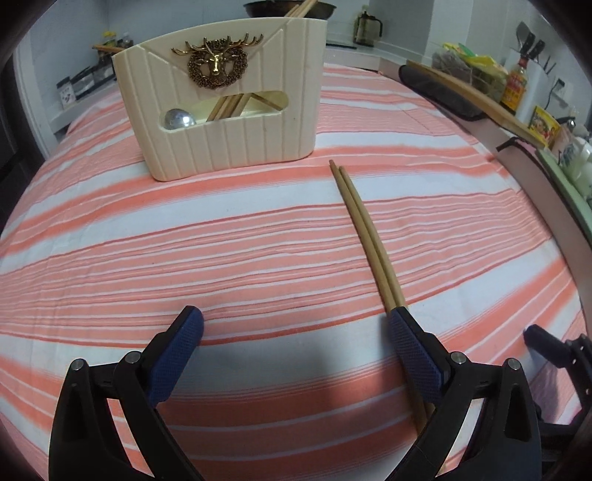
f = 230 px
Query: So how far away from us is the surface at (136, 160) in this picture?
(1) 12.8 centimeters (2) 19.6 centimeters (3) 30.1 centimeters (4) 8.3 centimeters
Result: 2
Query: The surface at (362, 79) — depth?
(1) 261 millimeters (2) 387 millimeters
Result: 2
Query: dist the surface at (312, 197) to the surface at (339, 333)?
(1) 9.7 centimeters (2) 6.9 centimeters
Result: 1
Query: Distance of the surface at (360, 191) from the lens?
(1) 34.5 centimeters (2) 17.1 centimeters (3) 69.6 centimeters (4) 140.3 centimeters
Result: 2
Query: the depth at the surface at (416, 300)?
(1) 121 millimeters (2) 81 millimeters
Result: 1
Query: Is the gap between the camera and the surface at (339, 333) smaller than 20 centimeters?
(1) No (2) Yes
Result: 2
